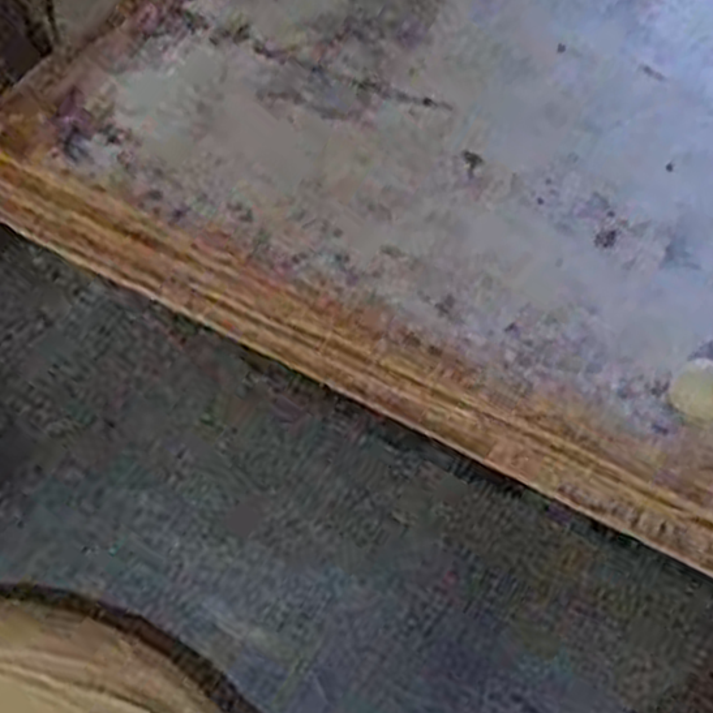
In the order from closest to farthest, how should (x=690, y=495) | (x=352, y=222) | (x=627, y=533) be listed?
(x=690, y=495), (x=627, y=533), (x=352, y=222)

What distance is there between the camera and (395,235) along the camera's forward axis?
0.613 metres

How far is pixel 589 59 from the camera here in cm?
71.6

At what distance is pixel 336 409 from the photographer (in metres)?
0.627

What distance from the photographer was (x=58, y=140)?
661 millimetres

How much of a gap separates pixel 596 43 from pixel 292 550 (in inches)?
16.76

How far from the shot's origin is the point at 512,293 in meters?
0.576

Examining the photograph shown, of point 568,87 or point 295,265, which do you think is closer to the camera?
point 295,265

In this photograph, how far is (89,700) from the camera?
0.516 meters

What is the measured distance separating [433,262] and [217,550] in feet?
0.675

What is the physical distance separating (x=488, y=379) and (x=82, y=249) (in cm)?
29.7

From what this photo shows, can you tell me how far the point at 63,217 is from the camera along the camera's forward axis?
2.212 ft

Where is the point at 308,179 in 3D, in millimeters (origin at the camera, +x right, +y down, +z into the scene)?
(-30, -113, 643)

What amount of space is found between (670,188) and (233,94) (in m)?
0.300

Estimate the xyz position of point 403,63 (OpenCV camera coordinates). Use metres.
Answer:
(0.033, -0.206, 0.699)

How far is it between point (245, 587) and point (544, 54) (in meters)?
0.427

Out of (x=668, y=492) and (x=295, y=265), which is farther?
(x=295, y=265)

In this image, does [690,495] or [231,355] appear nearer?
[690,495]

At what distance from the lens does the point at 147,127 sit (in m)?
0.674

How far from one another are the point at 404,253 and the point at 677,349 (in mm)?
171

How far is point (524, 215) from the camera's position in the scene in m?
0.614

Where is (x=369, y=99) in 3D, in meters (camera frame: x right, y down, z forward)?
(0.009, -0.175, 0.681)

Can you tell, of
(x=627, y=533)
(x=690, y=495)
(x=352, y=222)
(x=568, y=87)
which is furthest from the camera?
(x=568, y=87)
